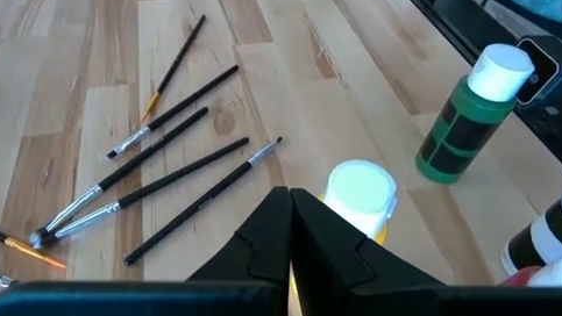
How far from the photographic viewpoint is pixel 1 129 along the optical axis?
0.272m

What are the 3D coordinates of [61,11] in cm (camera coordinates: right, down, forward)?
(-23.4, -15.7, 37.8)

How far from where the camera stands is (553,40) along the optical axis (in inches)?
12.58

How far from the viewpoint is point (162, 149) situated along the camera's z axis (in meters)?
0.275

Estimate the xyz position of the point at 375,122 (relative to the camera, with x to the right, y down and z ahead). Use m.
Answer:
(0.076, -0.029, 0.314)

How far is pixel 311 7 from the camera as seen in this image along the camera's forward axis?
0.422 m

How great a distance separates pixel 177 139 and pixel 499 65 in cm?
21.3

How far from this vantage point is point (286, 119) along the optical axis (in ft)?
1.006

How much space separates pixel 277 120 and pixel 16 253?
0.200 m

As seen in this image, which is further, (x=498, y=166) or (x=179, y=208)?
(x=498, y=166)

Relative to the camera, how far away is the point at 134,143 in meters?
0.274

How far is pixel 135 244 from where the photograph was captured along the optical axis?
226mm

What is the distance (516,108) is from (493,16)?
209.0cm

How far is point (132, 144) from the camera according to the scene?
0.897ft

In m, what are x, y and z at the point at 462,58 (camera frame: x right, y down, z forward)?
(0.180, -0.099, 0.383)

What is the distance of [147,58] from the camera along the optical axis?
340 mm

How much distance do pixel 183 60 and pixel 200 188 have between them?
14.5 cm

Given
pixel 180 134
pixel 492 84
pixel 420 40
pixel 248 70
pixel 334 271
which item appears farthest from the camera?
pixel 420 40

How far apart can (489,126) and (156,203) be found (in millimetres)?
214

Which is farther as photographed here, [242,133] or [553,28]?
[553,28]

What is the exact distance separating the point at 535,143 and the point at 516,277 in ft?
0.646

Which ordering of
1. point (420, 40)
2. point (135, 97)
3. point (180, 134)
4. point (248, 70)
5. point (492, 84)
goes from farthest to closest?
point (420, 40) → point (248, 70) → point (135, 97) → point (180, 134) → point (492, 84)

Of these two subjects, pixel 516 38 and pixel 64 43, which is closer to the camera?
pixel 64 43
